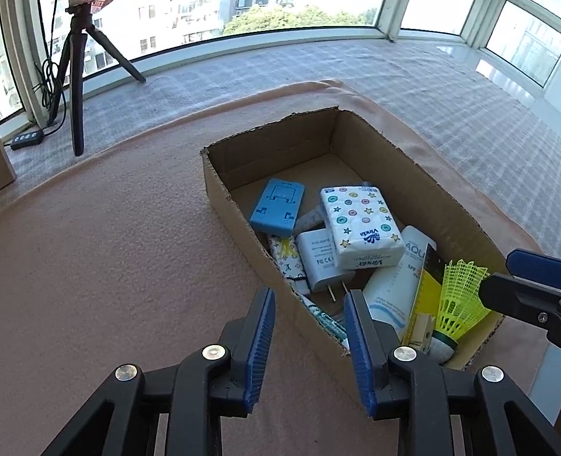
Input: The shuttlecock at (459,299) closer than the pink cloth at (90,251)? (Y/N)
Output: Y.
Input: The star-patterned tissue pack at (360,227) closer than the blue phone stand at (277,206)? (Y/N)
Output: Y.
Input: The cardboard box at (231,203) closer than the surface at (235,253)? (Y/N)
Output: Y.
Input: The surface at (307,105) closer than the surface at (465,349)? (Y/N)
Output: N.
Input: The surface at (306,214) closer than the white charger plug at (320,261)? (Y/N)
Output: N.
